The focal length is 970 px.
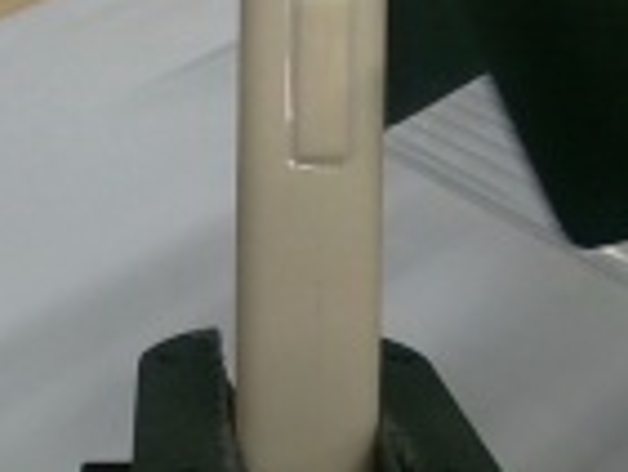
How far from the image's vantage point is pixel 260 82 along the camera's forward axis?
8.5 centimetres

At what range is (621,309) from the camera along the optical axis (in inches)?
11.12

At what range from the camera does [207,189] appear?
32.1 centimetres

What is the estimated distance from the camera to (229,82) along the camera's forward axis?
1.213 ft

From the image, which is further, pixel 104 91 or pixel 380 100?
pixel 104 91

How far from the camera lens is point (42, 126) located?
0.346m

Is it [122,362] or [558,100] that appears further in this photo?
[122,362]

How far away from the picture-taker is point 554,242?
30.4cm

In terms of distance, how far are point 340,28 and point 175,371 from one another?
41mm

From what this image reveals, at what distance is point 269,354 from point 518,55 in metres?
0.033

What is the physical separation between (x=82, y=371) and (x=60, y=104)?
0.136 m

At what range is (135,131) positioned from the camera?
13.59 inches

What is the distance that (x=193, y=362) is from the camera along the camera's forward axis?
0.356 feet

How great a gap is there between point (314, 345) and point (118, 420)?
0.559 feet

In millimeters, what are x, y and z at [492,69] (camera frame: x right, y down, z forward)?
(12, -11, 69)

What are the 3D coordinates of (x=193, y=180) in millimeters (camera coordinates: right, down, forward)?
(-41, -18, 323)

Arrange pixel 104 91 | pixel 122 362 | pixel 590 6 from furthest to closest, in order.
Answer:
pixel 104 91 → pixel 122 362 → pixel 590 6

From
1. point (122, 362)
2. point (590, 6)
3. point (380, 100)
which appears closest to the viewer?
point (590, 6)

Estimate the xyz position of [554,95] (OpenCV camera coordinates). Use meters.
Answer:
(0.016, -0.009, 0.068)

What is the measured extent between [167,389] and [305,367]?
0.019 meters

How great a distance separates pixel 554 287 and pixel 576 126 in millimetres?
228

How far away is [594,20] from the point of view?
0.065 m
